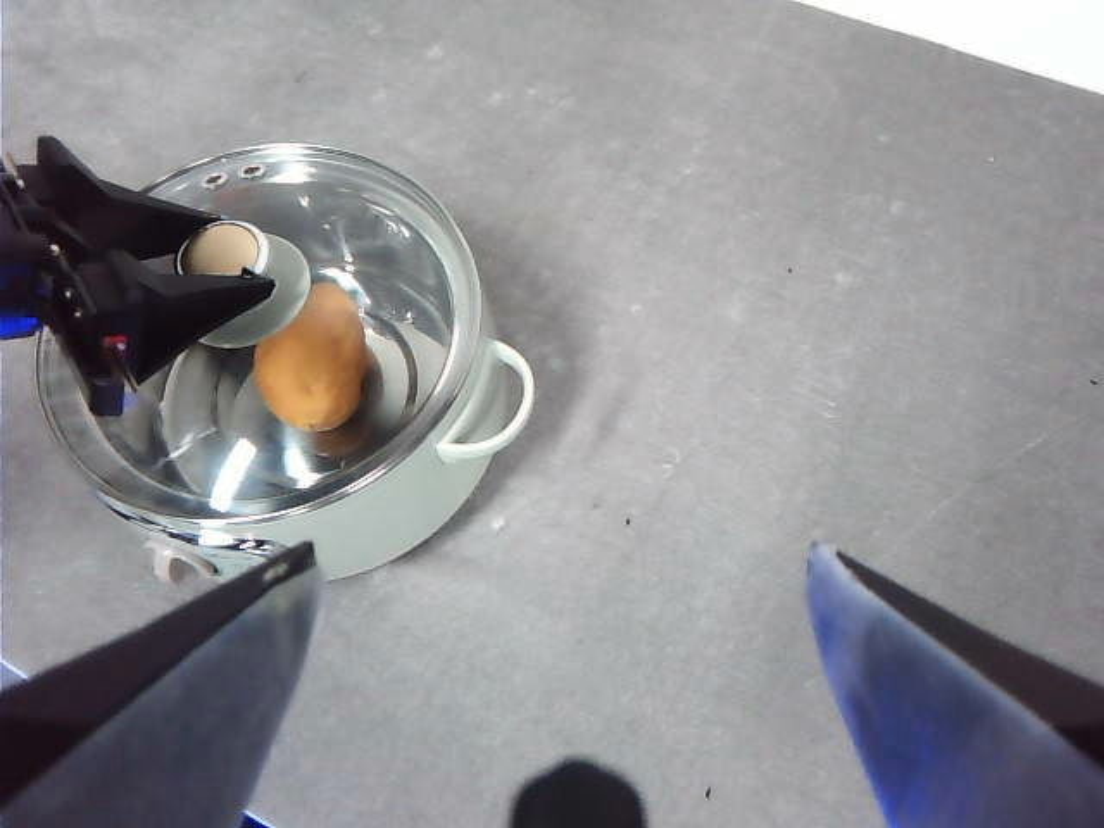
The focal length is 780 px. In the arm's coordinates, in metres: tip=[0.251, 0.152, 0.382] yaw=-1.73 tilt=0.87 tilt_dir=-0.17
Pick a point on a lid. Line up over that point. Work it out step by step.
Lid: pixel (197, 449)
Where the gripper would land: (548, 757)
Gap right in the image ≈ -0.226 m
Gap up in the image ≈ 0.171 m
Image right, in the arm's axes = (cos(yaw), sin(yaw)) = (cos(-1.73), sin(-1.73)) = (-0.159, -0.987)
Image up, in the arm's axes = (-sin(yaw), cos(yaw)) = (0.987, -0.159)
Move = gap right · image right + gap up · image up = -0.226 · (-0.159, -0.987) + 0.171 · (0.987, -0.159) = (0.205, 0.196) m
Goal = tip + move = (0.251, 0.152) + (0.205, 0.196) = (0.456, 0.348) m
Distance to move = √(0.205² + 0.196²) = 0.284 m
Lined up already (within 0.02 m)? 0.284 ≥ 0.02, so no
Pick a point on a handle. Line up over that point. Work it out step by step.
Handle: pixel (451, 449)
Where the gripper would land: (548, 757)
Gap right in the image ≈ -0.056 m
Gap up in the image ≈ 0.139 m
Image right, in the arm's axes = (cos(yaw), sin(yaw)) = (cos(-1.73), sin(-1.73)) = (-0.159, -0.987)
Image up, in the arm's axes = (-sin(yaw), cos(yaw)) = (0.987, -0.159)
Move = gap right · image right + gap up · image up = -0.056 · (-0.159, -0.987) + 0.139 · (0.987, -0.159) = (0.146, 0.033) m
Goal = tip + move = (0.251, 0.152) + (0.146, 0.033) = (0.397, 0.185) m
Distance to move = √(0.146² + 0.033²) = 0.150 m
Lined up already (within 0.02 m)? 0.150 ≥ 0.02, so no
